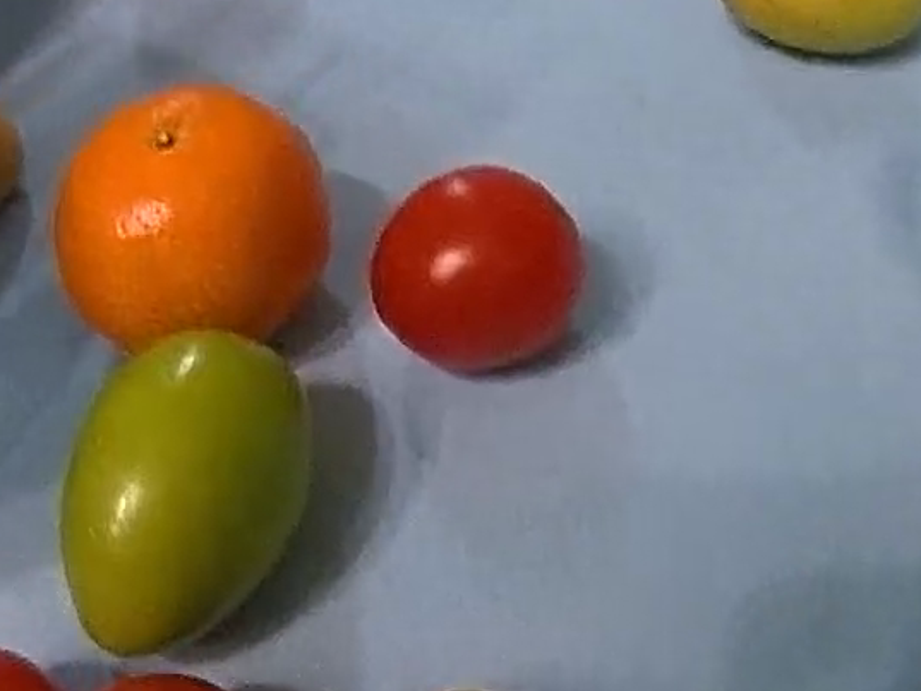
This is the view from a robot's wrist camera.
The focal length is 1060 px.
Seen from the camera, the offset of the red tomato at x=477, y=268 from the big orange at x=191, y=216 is 42 millimeters right, 8 millimeters down and 1 millimeter forward.
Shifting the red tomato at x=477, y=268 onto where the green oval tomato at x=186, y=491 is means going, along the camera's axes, 37 millimeters left, 32 millimeters down and 21 millimeters back.
